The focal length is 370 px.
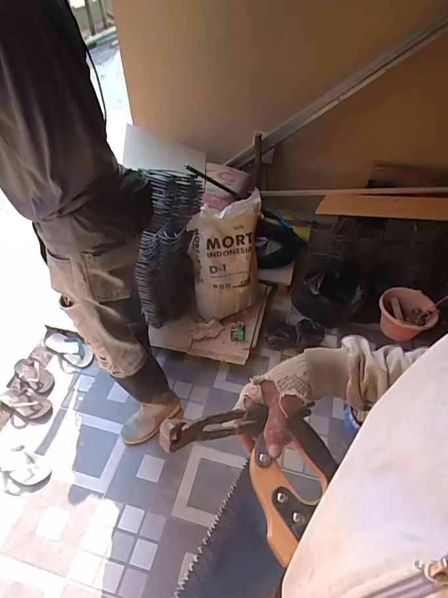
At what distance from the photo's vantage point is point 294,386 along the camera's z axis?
477 mm

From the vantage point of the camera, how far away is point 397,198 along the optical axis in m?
2.46

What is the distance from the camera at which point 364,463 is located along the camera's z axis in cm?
30.3

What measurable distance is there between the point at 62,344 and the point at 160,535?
0.92 meters

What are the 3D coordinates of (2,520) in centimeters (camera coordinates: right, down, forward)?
(-76.8, 77.0, 128.0)

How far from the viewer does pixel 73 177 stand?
78.6 centimetres

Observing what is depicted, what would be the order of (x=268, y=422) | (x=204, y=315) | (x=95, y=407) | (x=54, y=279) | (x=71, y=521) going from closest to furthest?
(x=268, y=422)
(x=54, y=279)
(x=71, y=521)
(x=95, y=407)
(x=204, y=315)

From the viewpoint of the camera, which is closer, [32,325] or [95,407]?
[95,407]

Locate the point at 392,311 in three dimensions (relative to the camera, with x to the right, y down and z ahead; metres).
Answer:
(0.884, 0.064, 1.933)

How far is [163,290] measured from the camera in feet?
5.20

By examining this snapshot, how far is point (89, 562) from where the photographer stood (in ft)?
3.93

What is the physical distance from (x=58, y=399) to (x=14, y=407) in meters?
0.18

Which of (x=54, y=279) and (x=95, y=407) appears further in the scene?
(x=95, y=407)

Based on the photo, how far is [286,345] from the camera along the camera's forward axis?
1676 millimetres

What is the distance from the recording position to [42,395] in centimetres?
156.4

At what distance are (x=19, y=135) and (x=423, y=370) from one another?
0.78 meters

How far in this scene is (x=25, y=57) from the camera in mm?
602

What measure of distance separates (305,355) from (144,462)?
1.14 metres

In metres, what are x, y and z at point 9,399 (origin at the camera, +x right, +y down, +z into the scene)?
(-0.904, 0.422, 1.553)

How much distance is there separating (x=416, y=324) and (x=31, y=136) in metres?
1.79

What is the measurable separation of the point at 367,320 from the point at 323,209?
720mm

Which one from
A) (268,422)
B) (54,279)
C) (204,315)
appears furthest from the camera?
(204,315)

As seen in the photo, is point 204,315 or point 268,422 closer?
point 268,422
